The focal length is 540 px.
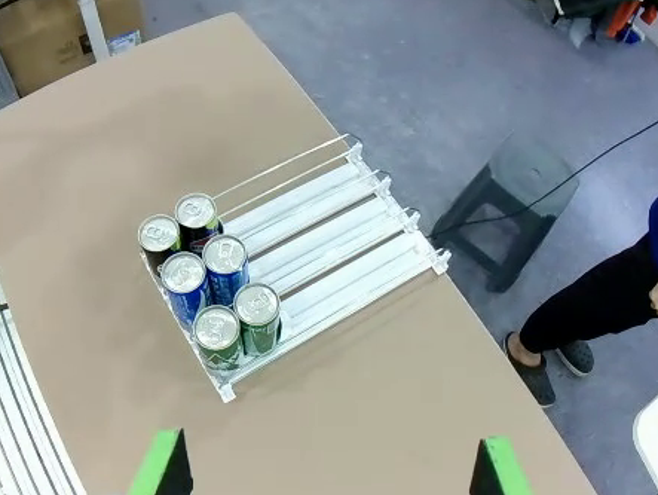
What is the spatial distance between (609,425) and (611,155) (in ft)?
3.96

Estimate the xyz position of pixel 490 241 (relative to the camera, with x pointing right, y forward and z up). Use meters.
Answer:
(0.567, 1.820, 0.027)

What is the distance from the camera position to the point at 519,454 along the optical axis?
0.67 m

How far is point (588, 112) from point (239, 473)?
2.33 m

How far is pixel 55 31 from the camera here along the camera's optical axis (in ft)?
5.74

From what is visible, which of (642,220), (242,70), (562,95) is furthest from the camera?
(562,95)

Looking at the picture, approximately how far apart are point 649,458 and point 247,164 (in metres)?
0.80

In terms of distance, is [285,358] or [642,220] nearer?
[285,358]

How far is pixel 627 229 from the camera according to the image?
6.535ft

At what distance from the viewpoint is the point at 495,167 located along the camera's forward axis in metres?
1.50

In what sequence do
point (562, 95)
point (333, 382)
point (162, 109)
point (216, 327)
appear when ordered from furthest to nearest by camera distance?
point (562, 95) > point (162, 109) > point (333, 382) > point (216, 327)

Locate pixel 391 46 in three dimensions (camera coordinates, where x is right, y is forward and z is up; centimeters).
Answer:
(27.8, 227.8, 90.2)

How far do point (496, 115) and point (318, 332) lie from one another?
1.77 meters

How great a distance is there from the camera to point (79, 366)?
66.6cm

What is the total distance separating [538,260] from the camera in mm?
1877

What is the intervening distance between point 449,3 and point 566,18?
0.70m

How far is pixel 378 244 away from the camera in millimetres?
794

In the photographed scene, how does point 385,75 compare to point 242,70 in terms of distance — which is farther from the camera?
point 385,75

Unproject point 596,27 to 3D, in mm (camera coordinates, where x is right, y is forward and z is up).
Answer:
(1442, 2497, 1223)

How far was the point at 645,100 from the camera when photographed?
2.41 meters

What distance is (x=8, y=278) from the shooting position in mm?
713

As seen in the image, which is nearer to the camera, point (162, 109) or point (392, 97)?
point (162, 109)

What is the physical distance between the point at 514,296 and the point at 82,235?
4.843 feet
